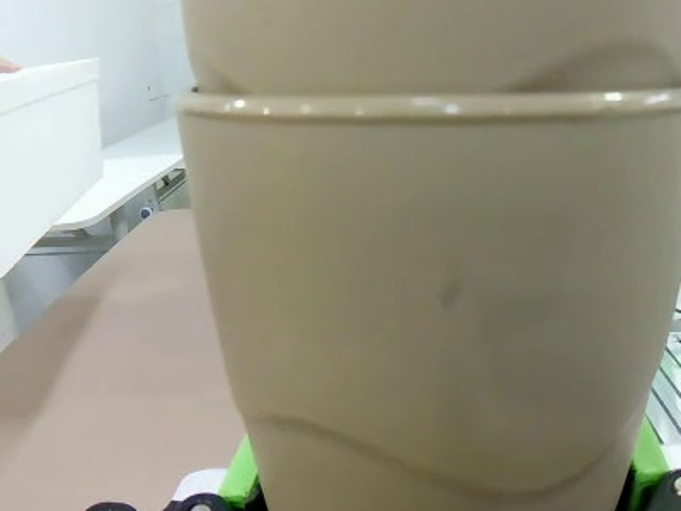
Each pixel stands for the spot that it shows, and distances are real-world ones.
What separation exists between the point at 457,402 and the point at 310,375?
0.057 feet

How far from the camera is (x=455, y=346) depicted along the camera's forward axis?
6.5 centimetres

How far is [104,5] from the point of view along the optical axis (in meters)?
2.62

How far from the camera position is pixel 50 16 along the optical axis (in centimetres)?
216.1

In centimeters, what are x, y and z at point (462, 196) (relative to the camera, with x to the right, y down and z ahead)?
(1.1, -0.5, 5.7)

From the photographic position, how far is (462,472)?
0.07m

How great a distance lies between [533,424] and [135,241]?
0.92 meters

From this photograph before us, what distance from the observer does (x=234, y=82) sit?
2.48 inches

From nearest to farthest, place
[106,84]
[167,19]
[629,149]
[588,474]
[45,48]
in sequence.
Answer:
[629,149] → [588,474] → [45,48] → [106,84] → [167,19]

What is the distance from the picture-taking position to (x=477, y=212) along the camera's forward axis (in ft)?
0.19

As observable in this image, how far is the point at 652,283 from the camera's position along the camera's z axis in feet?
0.22

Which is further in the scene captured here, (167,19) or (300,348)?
(167,19)

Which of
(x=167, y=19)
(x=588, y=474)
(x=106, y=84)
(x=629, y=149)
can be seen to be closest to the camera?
(x=629, y=149)

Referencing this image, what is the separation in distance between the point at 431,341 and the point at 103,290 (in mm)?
753

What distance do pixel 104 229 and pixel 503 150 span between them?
4.394 feet

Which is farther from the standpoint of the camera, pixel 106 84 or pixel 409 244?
pixel 106 84

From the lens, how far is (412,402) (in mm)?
69

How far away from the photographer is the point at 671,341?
79.1cm

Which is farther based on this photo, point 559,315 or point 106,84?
point 106,84

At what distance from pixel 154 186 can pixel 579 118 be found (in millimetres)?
1492

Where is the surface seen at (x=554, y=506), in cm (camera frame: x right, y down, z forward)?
(2.9, 3.6, 7.8)

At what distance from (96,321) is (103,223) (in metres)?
0.65

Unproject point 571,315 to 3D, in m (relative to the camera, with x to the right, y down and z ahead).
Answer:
(0.025, 0.007, 0.064)
